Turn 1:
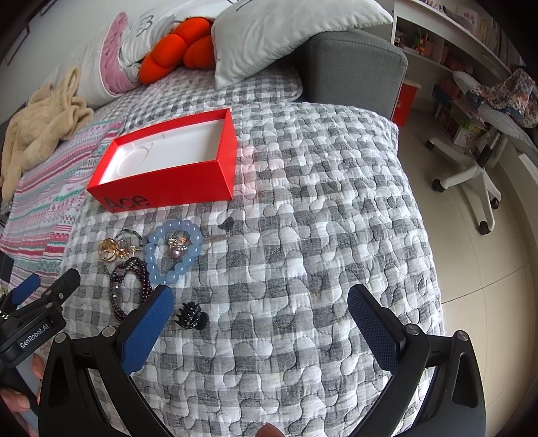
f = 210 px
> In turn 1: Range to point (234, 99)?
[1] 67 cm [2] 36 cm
2
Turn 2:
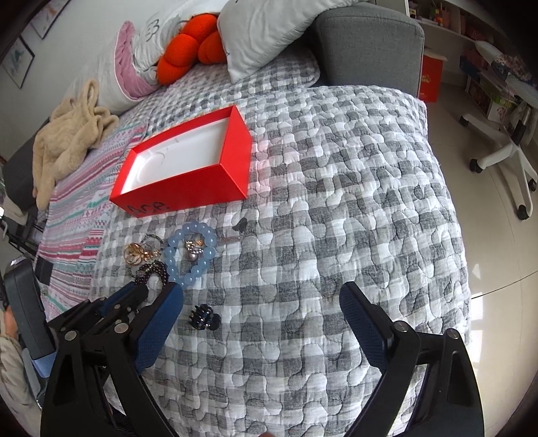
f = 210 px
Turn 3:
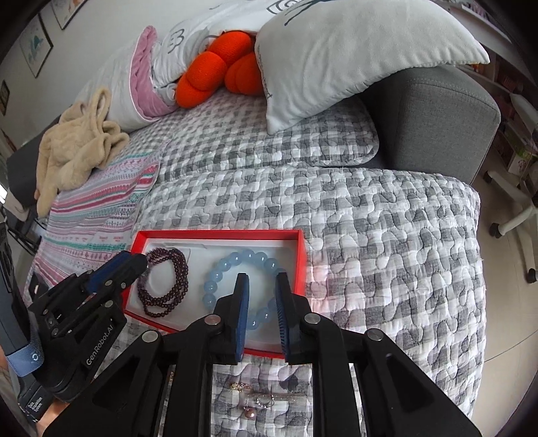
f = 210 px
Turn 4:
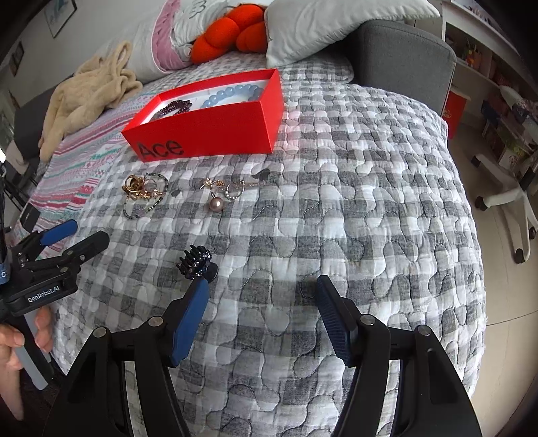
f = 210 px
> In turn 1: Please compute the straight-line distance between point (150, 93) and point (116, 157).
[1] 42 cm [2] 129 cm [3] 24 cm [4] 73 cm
1
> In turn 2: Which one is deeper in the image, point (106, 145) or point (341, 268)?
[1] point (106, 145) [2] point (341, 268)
1
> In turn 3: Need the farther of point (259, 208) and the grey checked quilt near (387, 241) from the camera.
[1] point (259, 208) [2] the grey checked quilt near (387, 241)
1
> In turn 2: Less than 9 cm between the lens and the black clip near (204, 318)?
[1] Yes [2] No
2
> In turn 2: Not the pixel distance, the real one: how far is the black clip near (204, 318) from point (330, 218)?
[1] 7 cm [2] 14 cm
2
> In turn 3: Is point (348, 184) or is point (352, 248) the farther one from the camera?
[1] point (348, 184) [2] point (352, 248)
1
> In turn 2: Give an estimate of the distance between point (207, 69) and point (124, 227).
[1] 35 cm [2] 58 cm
2
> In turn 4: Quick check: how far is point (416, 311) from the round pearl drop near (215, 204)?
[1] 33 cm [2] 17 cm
2
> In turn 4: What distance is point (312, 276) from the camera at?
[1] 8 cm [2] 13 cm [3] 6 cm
2
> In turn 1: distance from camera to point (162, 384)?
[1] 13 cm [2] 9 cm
1
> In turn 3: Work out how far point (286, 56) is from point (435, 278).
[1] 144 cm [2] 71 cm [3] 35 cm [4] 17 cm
3
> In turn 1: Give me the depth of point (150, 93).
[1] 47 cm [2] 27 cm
1
